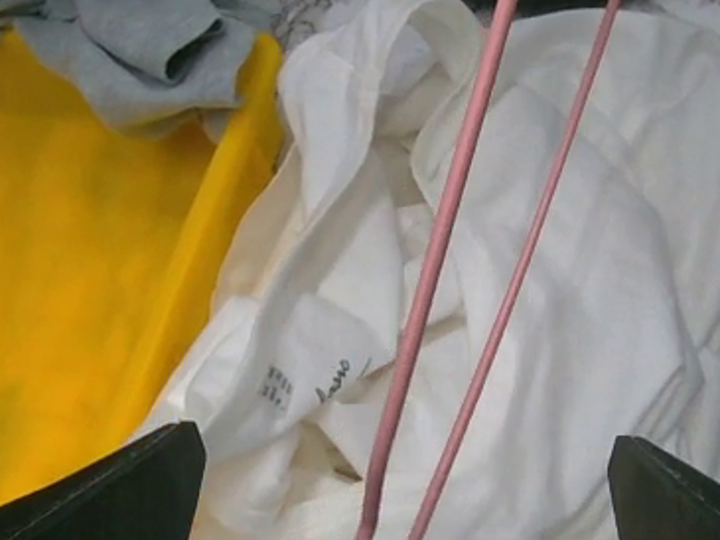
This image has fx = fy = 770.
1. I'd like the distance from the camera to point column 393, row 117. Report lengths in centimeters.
around 39.0 cm
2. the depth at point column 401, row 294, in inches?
around 13.2 in
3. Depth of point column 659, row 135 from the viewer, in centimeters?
around 38.4 cm
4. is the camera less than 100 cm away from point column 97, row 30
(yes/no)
yes
